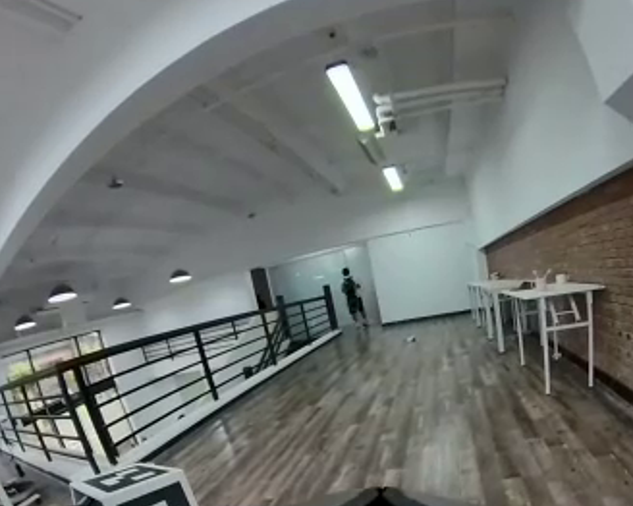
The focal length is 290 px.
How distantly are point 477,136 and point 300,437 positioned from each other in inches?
180.74

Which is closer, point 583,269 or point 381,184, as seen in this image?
point 583,269

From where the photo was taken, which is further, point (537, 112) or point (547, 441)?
point (537, 112)

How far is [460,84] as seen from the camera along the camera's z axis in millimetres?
2583

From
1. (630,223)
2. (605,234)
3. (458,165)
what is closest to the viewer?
(630,223)

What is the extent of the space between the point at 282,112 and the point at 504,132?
8.386ft

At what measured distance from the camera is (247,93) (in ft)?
10.789

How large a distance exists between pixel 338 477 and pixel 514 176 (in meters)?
3.272

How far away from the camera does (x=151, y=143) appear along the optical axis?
3.615 m

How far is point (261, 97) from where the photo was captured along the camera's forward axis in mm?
3396

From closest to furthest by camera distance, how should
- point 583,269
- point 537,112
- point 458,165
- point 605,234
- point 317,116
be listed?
point 605,234
point 583,269
point 537,112
point 317,116
point 458,165

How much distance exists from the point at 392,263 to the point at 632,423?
474.5 centimetres

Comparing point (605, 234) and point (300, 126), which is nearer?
point (605, 234)

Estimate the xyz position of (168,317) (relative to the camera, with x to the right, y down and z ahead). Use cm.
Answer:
(-280.0, 106.4, 535.6)

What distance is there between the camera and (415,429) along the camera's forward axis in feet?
5.138

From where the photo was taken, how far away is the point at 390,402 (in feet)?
6.988

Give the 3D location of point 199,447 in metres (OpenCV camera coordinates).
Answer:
(-1.075, 1.539, 2.101)

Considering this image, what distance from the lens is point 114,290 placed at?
224.10 inches

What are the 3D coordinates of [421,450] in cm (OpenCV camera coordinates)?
(56.8, 109.4, 130.8)

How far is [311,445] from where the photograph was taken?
1726 mm

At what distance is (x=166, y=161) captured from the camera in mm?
4087

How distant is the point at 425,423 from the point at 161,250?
6.034m

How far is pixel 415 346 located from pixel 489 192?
8.316ft
